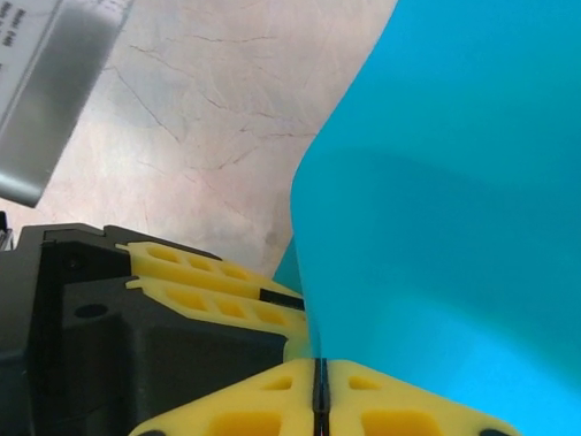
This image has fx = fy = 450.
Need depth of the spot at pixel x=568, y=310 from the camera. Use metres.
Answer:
Roughly 0.100 metres.
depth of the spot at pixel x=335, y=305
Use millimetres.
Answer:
Roughly 145 millimetres.
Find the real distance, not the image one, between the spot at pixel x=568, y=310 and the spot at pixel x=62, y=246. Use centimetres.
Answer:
Roughly 12.3 centimetres.
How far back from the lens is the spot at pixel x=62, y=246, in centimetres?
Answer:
Roughly 11.6 centimetres.
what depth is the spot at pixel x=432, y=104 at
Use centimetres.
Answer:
Roughly 11.8 centimetres.
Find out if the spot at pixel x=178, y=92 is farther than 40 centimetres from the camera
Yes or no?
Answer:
No.
